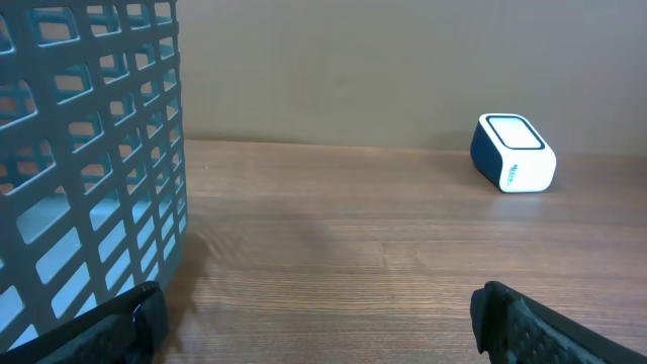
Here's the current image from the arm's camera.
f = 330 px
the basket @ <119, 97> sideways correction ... left: 0.112 m
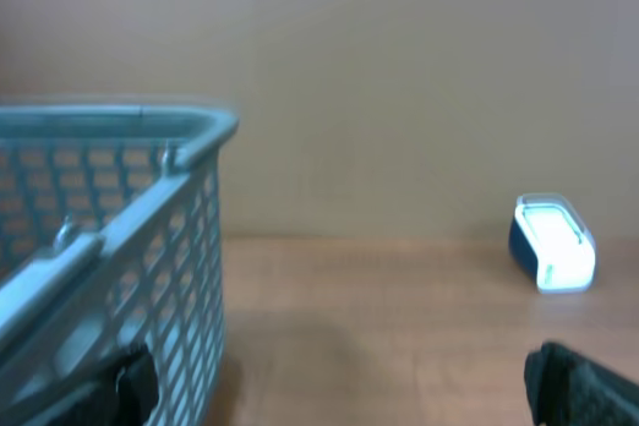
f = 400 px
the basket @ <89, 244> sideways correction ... left: 0.093 m
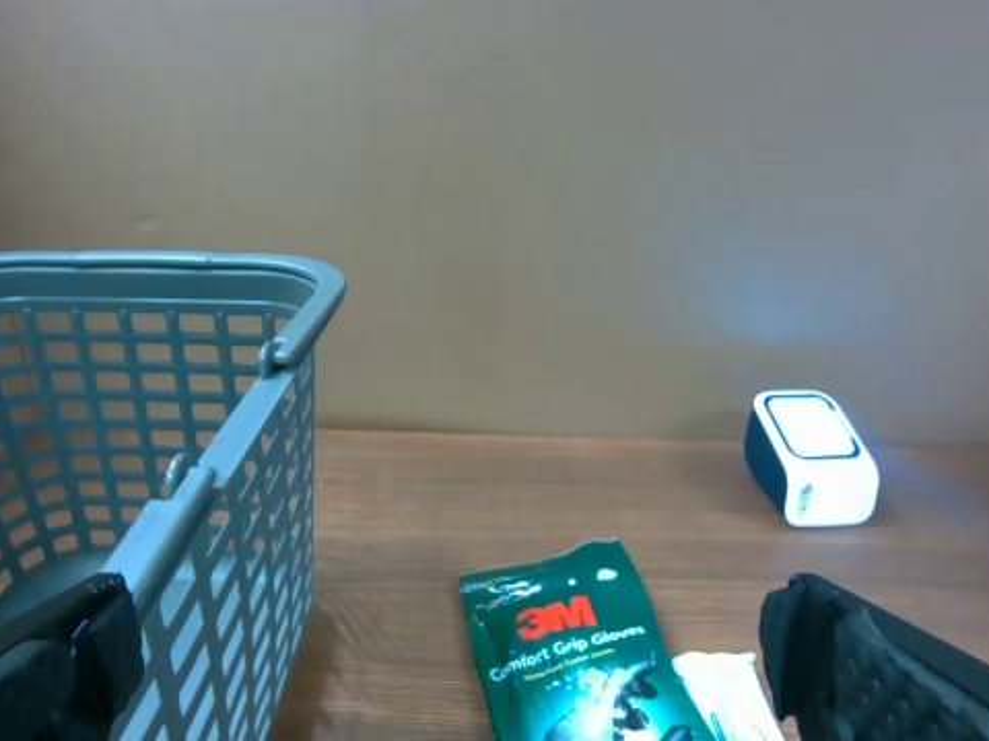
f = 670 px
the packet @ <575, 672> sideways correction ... right: 0.076 m
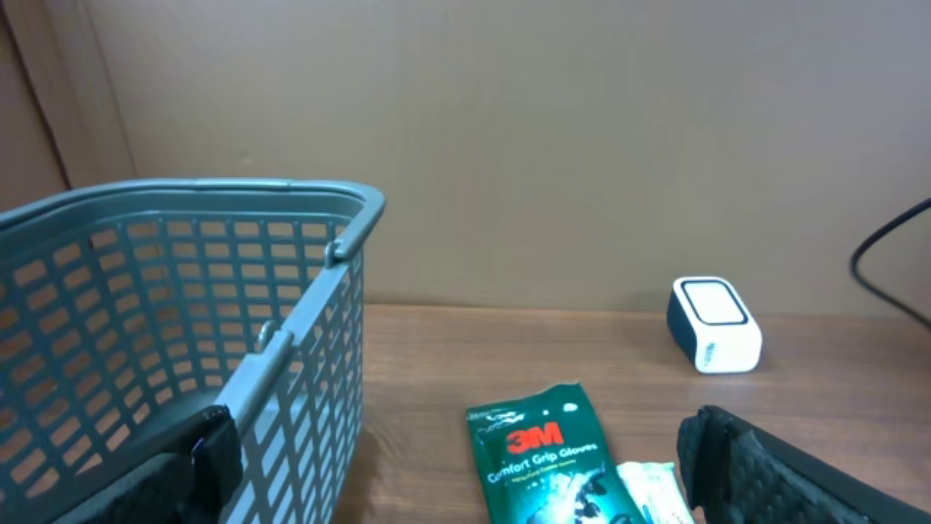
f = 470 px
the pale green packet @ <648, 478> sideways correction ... right: 0.173 m
